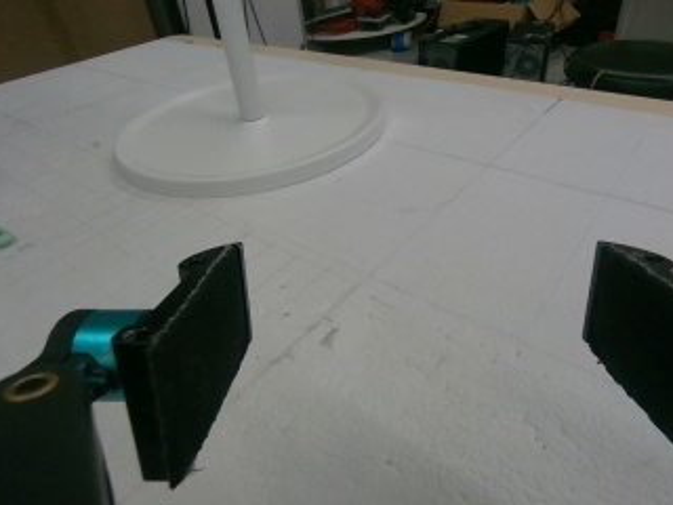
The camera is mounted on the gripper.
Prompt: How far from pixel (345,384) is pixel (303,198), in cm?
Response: 13.8 cm

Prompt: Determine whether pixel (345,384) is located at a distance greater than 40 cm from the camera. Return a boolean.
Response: false

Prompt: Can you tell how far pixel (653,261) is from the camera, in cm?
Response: 8.3 cm

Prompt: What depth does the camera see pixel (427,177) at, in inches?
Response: 11.0 in

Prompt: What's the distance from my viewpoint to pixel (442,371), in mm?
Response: 167 mm

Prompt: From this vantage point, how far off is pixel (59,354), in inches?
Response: 2.8 in

